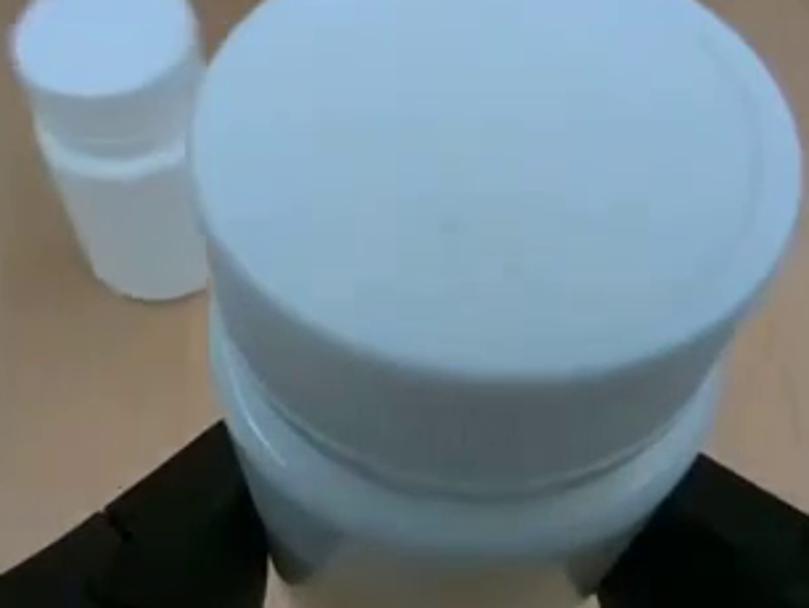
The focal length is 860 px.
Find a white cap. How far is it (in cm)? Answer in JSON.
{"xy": [498, 144], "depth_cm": 5.4}
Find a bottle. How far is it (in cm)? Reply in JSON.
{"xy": [104, 40], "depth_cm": 16.4}
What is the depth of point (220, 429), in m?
0.096
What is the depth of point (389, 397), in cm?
5.1
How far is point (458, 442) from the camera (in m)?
0.053
